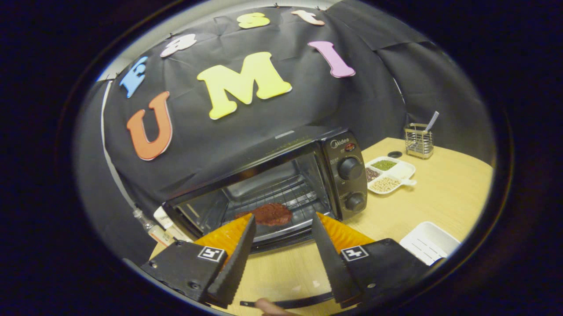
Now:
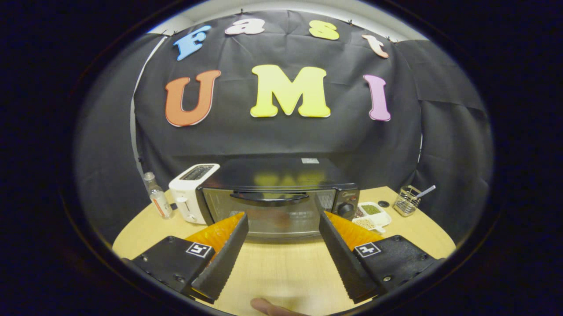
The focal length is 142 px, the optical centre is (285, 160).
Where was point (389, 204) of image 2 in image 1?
[401, 153]
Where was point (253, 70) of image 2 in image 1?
[198, 77]
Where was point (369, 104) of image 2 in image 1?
[326, 65]
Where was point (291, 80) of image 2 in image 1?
[238, 71]
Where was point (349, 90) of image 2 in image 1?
[301, 60]
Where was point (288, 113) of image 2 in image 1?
[248, 102]
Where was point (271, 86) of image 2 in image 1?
[221, 84]
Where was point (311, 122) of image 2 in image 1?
[276, 101]
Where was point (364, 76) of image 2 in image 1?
[309, 44]
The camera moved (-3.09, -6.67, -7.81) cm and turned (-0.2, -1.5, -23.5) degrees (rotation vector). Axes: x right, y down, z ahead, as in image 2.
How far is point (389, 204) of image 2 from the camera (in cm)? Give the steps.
In image 1: (401, 153)
Lens distortion: too large to triangulate
Depth by eye ≈ 42.9 cm
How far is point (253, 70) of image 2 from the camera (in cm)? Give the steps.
In image 1: (198, 77)
Lens distortion: too large to triangulate
Depth by eye ≈ 51.4 cm
